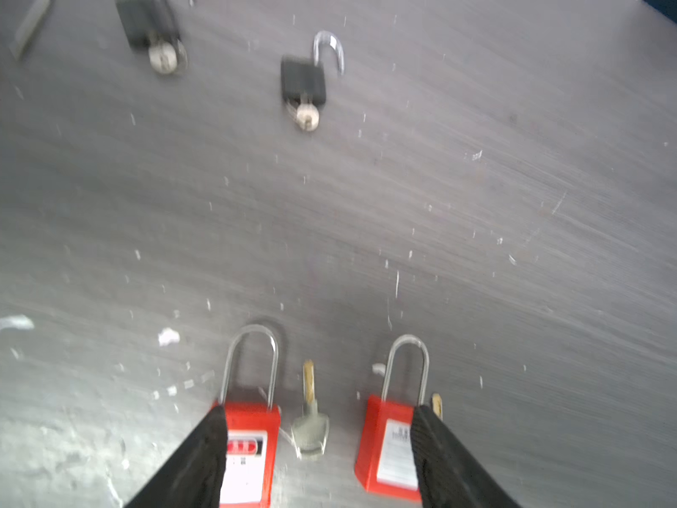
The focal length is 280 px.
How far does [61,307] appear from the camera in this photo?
147 millimetres

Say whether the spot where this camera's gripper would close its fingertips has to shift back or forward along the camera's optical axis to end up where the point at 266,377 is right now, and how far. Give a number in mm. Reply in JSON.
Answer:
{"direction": "forward", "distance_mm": 80}

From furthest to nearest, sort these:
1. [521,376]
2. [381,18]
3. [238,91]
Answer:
[381,18] > [521,376] > [238,91]

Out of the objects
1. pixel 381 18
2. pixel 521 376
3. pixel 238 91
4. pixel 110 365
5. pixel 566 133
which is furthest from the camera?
pixel 566 133

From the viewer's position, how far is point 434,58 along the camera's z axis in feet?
0.867

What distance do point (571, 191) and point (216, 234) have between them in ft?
1.055

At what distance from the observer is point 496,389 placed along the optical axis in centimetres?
22.1

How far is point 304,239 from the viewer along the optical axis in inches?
7.73

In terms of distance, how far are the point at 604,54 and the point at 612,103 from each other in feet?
0.195

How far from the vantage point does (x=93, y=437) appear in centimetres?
14.2

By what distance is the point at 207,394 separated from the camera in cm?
16.2

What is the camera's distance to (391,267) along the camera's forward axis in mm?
213

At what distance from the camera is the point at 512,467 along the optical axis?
213 millimetres

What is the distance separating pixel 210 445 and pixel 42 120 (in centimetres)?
20.7

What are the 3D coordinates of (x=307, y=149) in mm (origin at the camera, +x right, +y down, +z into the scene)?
(-24, -72, 209)

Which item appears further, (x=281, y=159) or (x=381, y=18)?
(x=381, y=18)

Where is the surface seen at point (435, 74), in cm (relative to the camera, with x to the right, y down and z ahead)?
(8.5, -15.0, 26.1)

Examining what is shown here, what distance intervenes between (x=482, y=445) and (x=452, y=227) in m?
0.152

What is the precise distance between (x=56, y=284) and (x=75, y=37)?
14.9 cm

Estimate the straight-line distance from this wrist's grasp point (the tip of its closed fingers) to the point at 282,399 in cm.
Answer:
9.2

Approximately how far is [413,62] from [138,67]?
0.215m

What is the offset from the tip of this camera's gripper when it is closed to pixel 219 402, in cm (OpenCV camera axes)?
(-6.3, 3.1, 6.9)

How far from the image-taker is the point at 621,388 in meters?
0.259

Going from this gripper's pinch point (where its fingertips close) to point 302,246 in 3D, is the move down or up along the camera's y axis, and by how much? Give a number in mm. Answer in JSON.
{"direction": "up", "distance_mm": 56}

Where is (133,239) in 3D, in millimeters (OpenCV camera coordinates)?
(-123, -8, 164)

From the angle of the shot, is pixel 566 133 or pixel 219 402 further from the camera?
pixel 566 133
